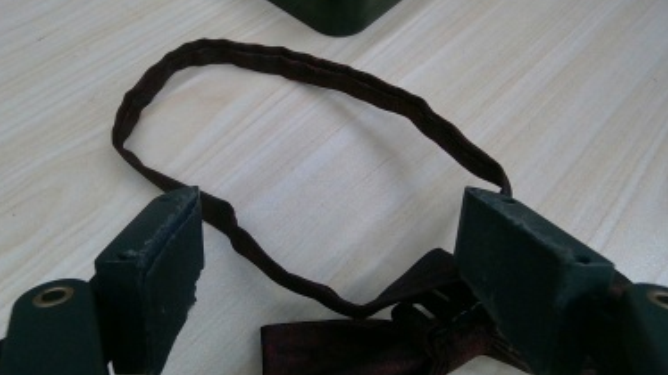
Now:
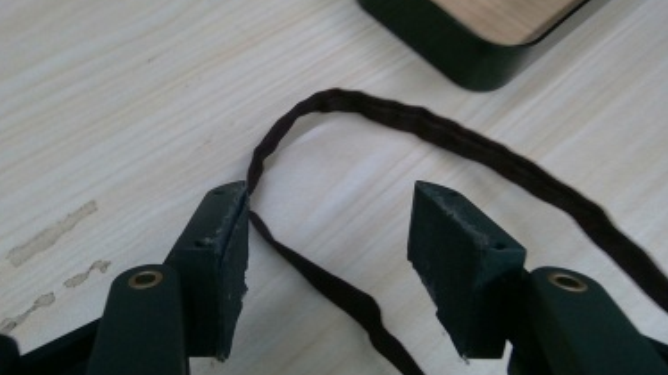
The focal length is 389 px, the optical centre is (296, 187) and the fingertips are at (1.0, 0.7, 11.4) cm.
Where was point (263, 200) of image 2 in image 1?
[139, 142]
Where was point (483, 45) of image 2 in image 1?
out of view
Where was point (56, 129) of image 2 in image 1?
out of view
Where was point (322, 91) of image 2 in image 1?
[190, 42]
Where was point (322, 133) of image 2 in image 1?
[198, 82]
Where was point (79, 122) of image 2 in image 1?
out of view
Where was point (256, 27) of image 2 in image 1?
[141, 4]
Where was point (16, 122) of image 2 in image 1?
out of view
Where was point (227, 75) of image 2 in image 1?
[112, 44]
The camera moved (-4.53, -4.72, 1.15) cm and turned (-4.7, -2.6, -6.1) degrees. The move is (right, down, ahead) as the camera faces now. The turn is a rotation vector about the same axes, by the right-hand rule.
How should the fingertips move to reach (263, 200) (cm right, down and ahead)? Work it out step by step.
Same point in image 1: (139, 142)
Lens distortion: small
Without the rotation = (139, 142) rotated by (4.7, 2.6, 6.1) degrees = (164, 95)
Parallax in y = 95 - 200 = -105 px
Pixels from centre = 95 - 187 = -92 px
Depth = (focal length * move down - pixels from centre * move ahead) / parallax = (389 * (-4.72) - (-92) * 1.15) / (-105) = (-1836.08 - (-105.8)) / (-105) = -1730.28 / (-105) = 16.5 cm
Right of the camera = (x - centre x) * depth / focal length = (263 - 296) * 16.5 / 389 = -1.4 cm
Down from the camera = (y - centre y) * depth / focal length = (200 - 187) * 16.5 / 389 = 0.6 cm
Offset = (right, down, depth) - fingertips = (-1.4, 0.6, 16.5) - (1.0, 0.7, 11.4) = (-2.4, -0.1, 5.1) cm
Between the fingers? no
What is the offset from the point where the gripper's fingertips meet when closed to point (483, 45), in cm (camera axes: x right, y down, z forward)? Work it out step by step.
Same point in image 1: out of view, so can't triangulate
Depth ≈ 16.0 cm
Right of the camera = (x - centre x) * depth / focal length = (483 - 296) * 16.0 / 389 = 7.7 cm
Down from the camera = (y - centre y) * depth / focal length = (45 - 187) * 16.0 / 389 = -5.8 cm
Offset = (right, down, depth) - fingertips = (7.7, -5.8, 16.0) - (1.0, 0.7, 11.4) = (6.7, -6.5, 4.6) cm
Between the fingers? no
